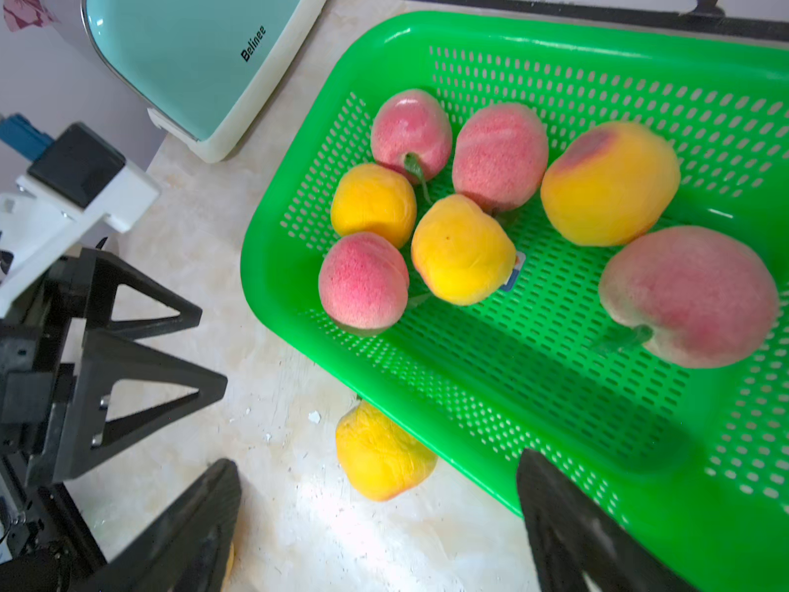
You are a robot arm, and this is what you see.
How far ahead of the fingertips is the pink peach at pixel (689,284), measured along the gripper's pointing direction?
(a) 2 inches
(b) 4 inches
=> b
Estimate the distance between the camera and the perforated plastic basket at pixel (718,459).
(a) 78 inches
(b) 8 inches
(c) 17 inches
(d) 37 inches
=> b
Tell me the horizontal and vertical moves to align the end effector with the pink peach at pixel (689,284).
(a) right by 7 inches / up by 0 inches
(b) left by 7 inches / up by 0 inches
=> a
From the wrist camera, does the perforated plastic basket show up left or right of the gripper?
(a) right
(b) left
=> a
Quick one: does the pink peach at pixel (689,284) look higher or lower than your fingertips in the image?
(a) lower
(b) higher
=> b
